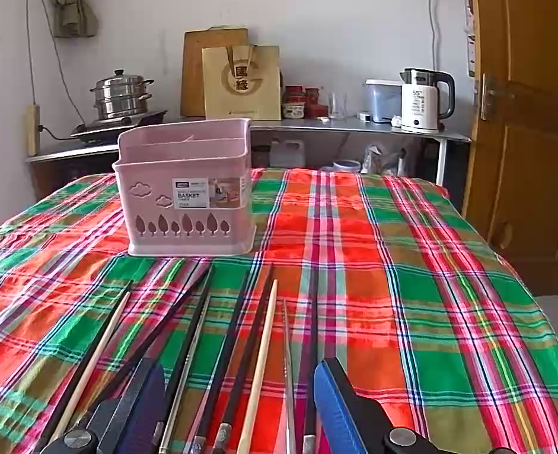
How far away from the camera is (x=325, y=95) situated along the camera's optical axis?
1643 mm

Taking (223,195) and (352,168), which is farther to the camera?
(352,168)

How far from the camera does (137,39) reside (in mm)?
1594

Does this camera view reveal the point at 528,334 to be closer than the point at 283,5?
Yes

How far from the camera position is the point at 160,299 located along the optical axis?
1.042 feet

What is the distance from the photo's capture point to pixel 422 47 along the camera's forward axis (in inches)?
59.58

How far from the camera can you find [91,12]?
1.52m

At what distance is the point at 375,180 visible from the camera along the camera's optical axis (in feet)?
2.20

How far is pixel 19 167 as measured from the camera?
4.303 feet

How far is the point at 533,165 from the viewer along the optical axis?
1267mm

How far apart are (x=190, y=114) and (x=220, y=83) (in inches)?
12.93

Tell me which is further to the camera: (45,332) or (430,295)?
(430,295)

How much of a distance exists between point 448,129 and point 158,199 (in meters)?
1.29

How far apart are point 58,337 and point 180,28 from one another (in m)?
1.73

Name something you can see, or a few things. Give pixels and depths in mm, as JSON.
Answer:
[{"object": "kettle", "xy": [426, 99], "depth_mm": 1190}, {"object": "pink basket", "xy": [187, 197], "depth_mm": 377}, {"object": "chopsticks", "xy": [244, 371], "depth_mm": 236}]

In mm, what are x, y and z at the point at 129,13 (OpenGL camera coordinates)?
(-717, 1134, -1539)

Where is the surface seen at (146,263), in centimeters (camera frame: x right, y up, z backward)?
(-14.5, -3.8, -38.0)

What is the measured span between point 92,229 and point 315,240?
0.31 metres
